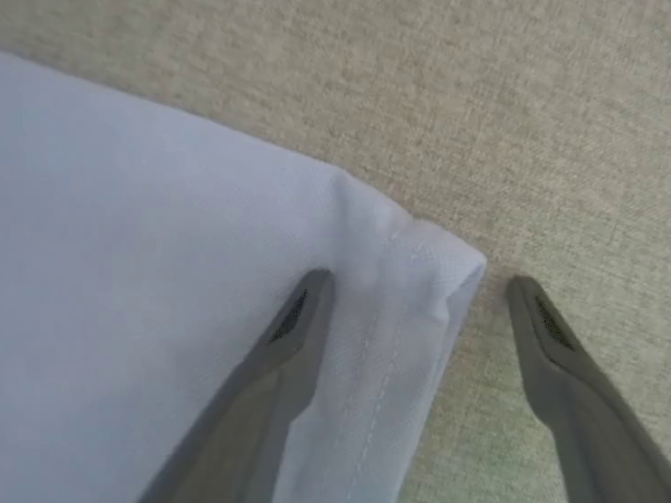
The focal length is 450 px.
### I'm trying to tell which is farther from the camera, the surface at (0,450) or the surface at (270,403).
the surface at (0,450)

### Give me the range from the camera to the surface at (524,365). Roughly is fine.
9 centimetres

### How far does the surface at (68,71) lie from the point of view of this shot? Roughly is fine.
10 centimetres

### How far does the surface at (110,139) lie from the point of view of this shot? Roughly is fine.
10 centimetres

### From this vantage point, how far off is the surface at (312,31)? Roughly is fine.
10 centimetres

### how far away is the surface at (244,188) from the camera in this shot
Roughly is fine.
10 centimetres

